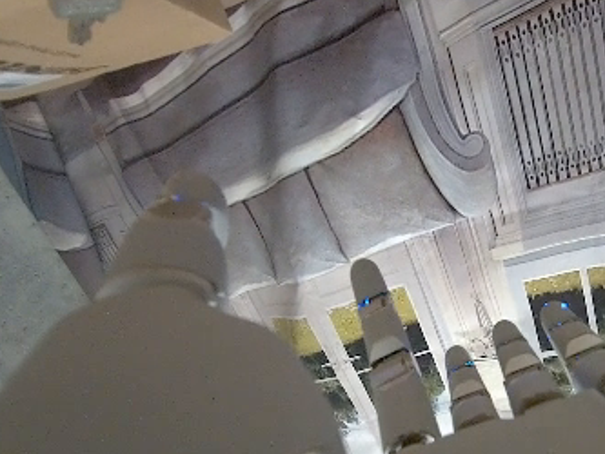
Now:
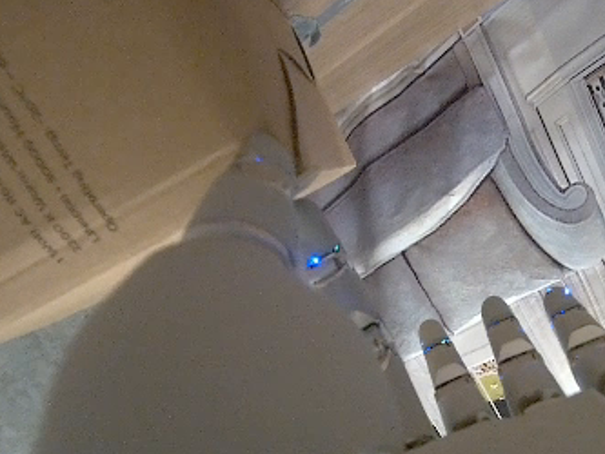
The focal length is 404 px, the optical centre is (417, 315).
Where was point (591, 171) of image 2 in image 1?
[489, 123]
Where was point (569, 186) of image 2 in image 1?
[469, 133]
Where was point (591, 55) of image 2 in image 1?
[500, 7]
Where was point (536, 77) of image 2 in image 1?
[450, 16]
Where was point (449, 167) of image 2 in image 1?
[359, 89]
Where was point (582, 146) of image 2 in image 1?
[484, 96]
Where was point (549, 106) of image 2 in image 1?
[459, 49]
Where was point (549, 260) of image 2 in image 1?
[444, 203]
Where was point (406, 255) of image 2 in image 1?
[308, 171]
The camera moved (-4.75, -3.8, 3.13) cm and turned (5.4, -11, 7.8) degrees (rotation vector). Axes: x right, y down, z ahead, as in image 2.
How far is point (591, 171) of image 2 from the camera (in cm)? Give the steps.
Match in image 1: (489, 123)
Lens distortion: small, but non-square pixels can throw off triangulation
Depth ≈ 50.1 cm
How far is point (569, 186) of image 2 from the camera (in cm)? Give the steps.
Match in image 1: (469, 133)
Lens distortion: small, but non-square pixels can throw off triangulation
Depth ≈ 51.6 cm
